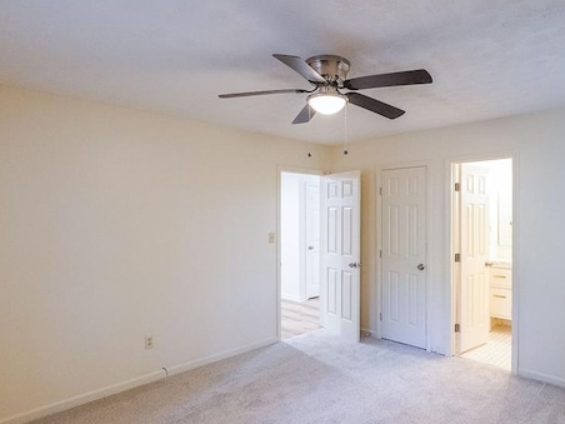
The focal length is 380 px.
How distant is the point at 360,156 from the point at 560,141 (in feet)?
6.93

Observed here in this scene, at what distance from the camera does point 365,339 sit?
4541 mm

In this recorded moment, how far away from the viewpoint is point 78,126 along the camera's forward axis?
3.13 metres

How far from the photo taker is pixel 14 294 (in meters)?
2.82

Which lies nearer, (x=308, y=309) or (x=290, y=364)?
(x=290, y=364)

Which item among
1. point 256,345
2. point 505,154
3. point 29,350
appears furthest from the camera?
point 256,345

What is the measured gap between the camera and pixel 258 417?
9.17 ft

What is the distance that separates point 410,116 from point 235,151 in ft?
5.92

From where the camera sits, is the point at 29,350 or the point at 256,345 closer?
the point at 29,350

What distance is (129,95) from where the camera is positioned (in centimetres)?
305

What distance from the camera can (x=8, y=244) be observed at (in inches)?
110

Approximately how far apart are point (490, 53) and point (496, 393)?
2.66 m

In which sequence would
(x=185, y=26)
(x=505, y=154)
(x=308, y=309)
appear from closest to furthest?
(x=185, y=26), (x=505, y=154), (x=308, y=309)

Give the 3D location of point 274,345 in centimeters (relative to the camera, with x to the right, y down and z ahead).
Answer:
(-9, 154, 436)

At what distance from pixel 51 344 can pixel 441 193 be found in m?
3.81

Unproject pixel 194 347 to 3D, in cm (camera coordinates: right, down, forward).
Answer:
(-86, 133, 378)

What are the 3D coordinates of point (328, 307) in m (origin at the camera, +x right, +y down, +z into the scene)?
(0.60, 1.24, 4.94)

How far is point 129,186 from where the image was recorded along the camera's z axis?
11.1 ft

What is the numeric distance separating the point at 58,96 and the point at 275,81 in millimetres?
1701

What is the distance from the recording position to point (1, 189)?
279 centimetres

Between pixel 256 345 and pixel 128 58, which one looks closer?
pixel 128 58

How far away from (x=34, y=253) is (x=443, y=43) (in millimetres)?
3077

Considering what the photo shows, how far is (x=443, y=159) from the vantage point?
401cm
